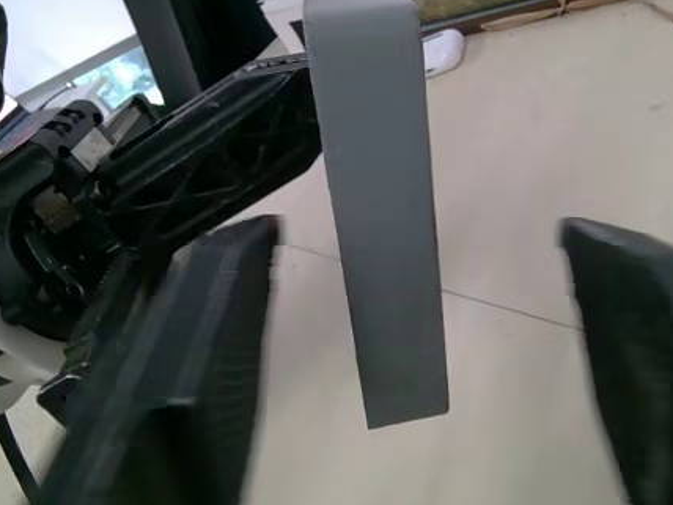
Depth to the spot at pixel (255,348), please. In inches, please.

roughly 3.7 inches

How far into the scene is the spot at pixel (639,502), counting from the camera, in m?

roughly 0.078 meters

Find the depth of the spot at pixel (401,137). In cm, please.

roughly 9.0 centimeters

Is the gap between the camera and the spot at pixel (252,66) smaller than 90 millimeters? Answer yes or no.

no

